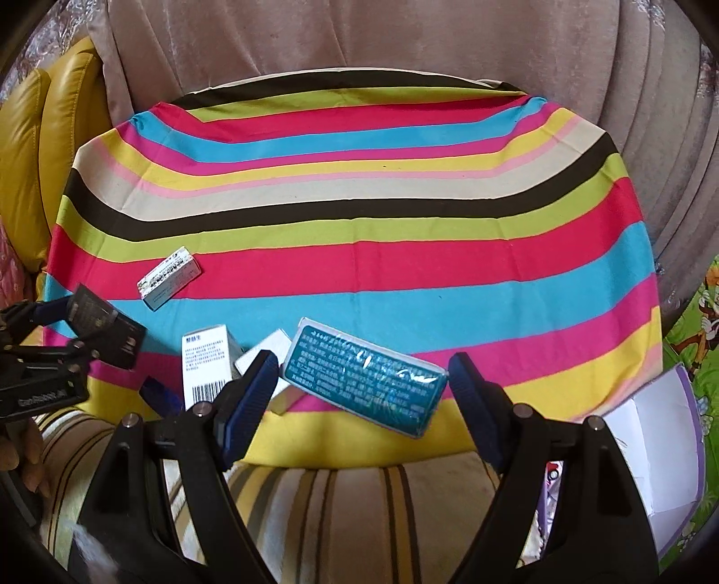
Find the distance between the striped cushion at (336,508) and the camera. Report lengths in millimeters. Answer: ~108 mm
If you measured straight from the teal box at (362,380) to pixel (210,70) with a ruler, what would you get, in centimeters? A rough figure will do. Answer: ~64 cm
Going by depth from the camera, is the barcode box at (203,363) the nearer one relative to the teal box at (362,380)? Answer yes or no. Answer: no
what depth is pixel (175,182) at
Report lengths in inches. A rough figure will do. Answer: ~15 in
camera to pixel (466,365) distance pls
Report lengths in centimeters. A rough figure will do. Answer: ~10 cm
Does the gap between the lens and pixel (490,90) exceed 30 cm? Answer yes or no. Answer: yes
